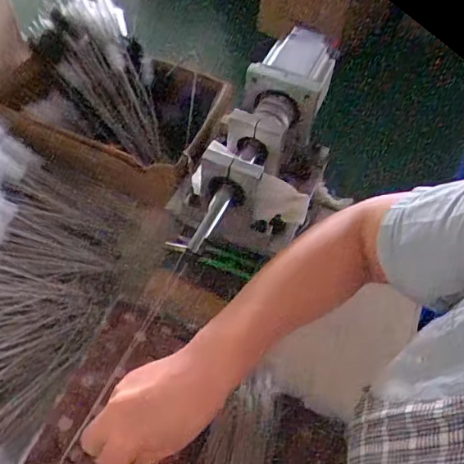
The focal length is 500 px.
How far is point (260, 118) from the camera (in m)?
0.501
